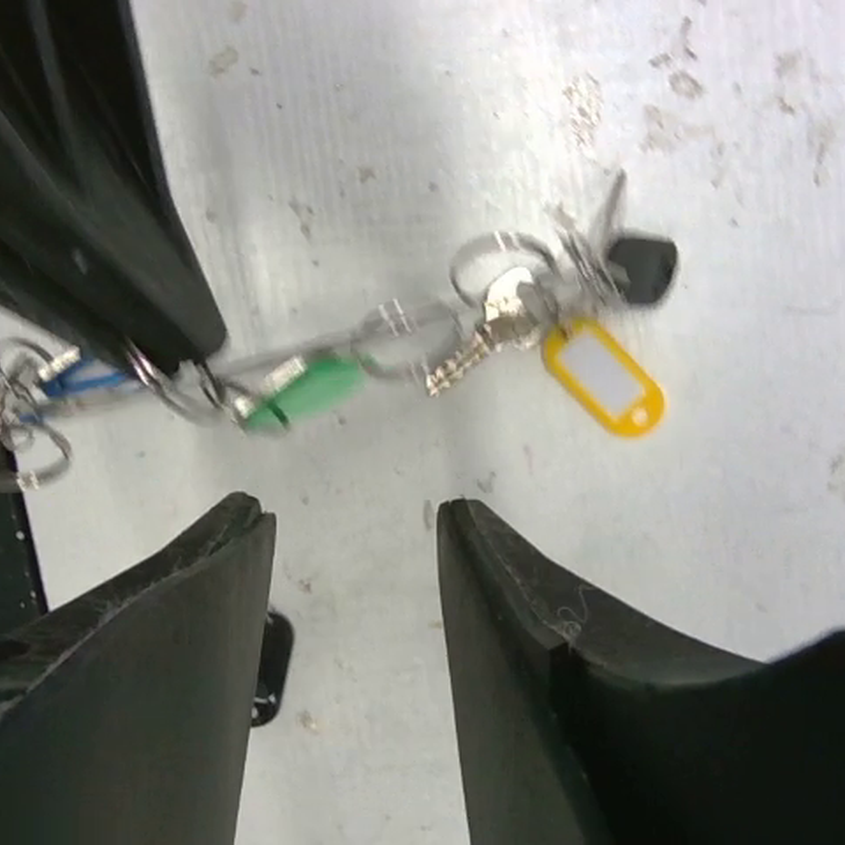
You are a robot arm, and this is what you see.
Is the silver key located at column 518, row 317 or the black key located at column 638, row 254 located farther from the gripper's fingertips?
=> black key
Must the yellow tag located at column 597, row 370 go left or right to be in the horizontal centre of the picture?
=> left
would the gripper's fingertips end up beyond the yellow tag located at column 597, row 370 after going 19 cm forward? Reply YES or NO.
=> YES
